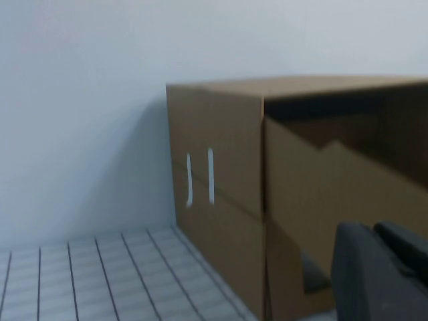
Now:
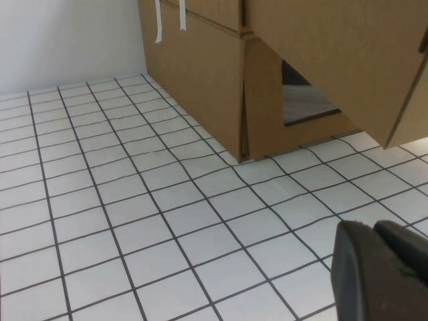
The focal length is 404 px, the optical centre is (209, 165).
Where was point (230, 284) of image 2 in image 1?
out of view
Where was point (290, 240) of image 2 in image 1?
out of view
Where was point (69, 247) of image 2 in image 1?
out of view
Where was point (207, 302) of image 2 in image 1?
out of view
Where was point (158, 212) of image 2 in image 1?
out of view
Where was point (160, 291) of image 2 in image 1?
out of view
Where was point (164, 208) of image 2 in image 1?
out of view
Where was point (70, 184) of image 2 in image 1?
out of view
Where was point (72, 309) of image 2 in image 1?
out of view
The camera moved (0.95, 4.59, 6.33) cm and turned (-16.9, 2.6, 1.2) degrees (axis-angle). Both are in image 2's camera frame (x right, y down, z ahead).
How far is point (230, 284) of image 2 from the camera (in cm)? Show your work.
Same point in image 1: out of view, so can't triangulate
Depth ≈ 30.9 cm
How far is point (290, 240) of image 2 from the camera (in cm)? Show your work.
Same point in image 1: out of view, so can't triangulate
Depth ≈ 35.0 cm
